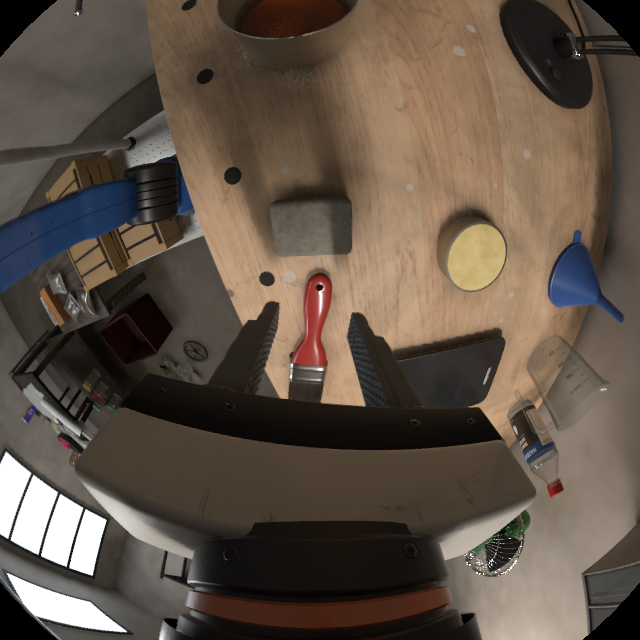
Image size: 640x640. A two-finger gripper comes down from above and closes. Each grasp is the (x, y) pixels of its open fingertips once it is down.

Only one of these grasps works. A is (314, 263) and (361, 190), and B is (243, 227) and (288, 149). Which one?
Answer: A

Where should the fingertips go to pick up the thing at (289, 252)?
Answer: [[309, 185], [314, 259]]

